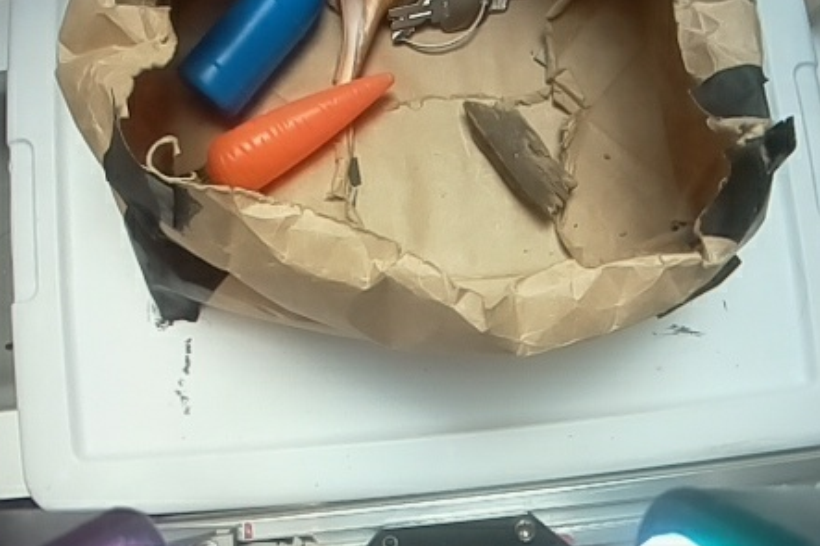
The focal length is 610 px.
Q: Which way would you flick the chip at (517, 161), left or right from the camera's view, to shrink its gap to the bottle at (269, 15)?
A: left
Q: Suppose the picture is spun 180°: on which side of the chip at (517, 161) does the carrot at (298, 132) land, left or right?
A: right
